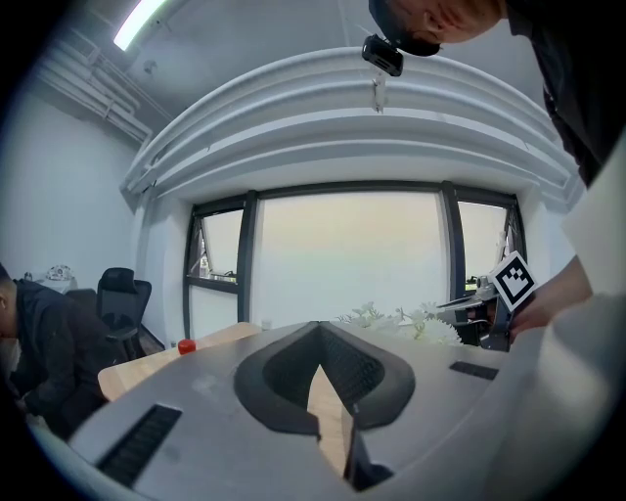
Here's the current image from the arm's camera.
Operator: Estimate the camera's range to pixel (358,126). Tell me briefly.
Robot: Somewhere near 30.6 in.
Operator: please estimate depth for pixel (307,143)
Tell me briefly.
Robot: Roughly 35.3 in.
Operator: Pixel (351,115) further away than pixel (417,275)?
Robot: no
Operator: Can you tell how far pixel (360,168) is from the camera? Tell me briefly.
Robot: 35.6 in from the camera.
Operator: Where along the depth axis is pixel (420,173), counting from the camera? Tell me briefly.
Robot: Around 33.7 in.
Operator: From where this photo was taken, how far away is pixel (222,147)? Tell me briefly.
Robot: About 36.6 in from the camera.
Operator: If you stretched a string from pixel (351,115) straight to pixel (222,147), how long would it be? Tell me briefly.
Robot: Just about 38.9 in.
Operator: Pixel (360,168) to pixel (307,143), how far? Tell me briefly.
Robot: Somewhere around 16.0 in.
